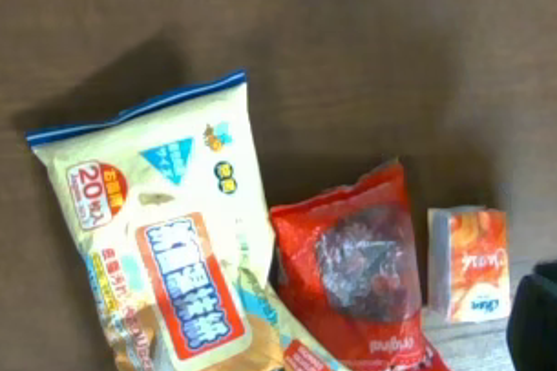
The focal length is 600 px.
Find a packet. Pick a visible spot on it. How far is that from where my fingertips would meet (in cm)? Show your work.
Where the fingertips would meet: pixel (217, 314), depth: about 9.5 cm
Packet: pixel (223, 364), depth: about 33.9 cm
Forward = object depth - fingertip depth = 33.9 - 9.5 = 24.4 cm
Right of the fingertips: about 0.1 cm
Down from the fingertips: about 11.6 cm
Total distance = sqrt(forward^2 + right^2 + down^2) = sqrt(24.4^2 + 0.1^2 + 11.6^2) = 27.0 cm
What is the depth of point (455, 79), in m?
0.454
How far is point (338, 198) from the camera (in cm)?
38.9
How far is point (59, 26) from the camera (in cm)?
38.6
